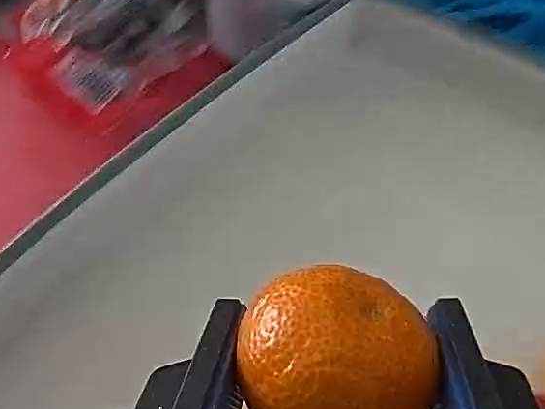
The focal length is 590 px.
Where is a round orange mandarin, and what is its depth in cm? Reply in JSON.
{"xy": [338, 362], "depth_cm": 9.0}
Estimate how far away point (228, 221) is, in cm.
21.1
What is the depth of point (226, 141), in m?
0.23
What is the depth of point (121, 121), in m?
0.25
